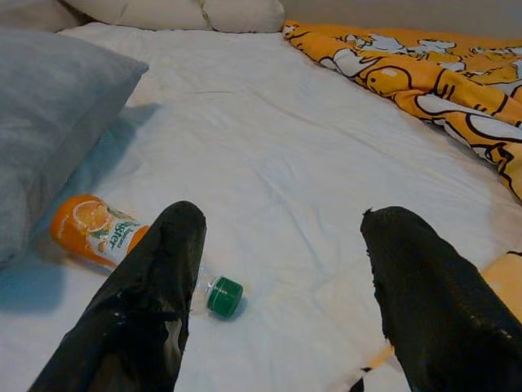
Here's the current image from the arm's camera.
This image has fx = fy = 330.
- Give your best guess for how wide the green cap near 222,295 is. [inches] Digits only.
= 1
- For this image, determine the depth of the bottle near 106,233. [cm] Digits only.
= 30
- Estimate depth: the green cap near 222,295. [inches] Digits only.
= 11
